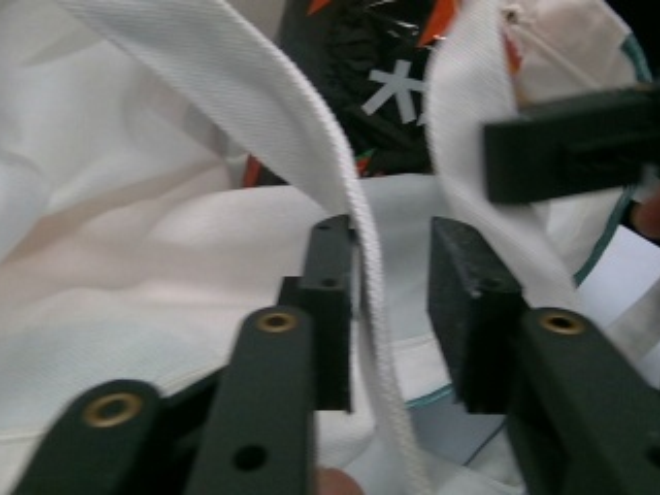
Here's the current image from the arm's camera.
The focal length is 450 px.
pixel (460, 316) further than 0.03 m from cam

Yes

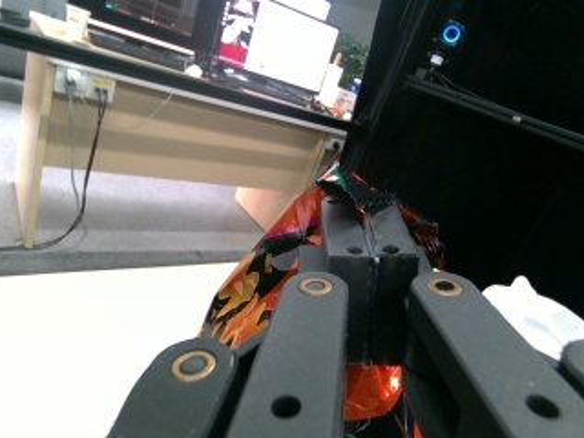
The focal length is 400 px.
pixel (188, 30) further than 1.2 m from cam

Yes

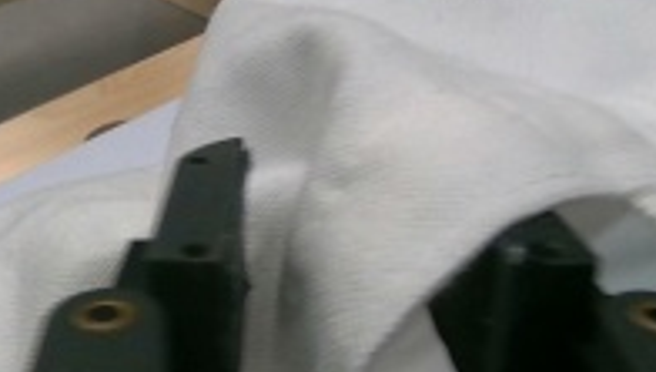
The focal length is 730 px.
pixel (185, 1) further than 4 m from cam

No

